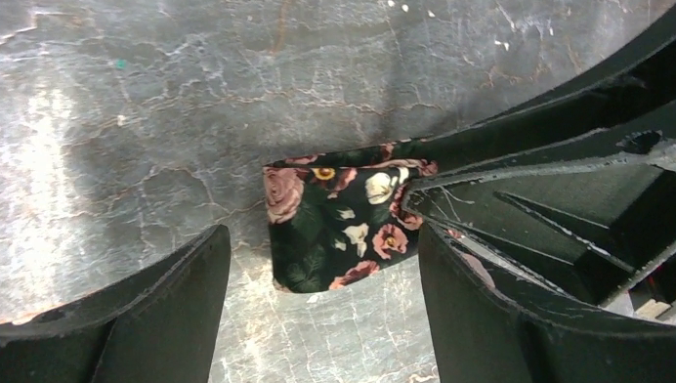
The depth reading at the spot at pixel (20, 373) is 48 mm.
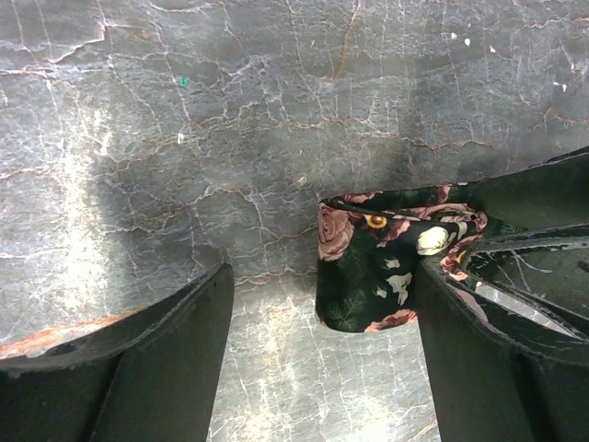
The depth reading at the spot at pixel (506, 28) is 163 mm.
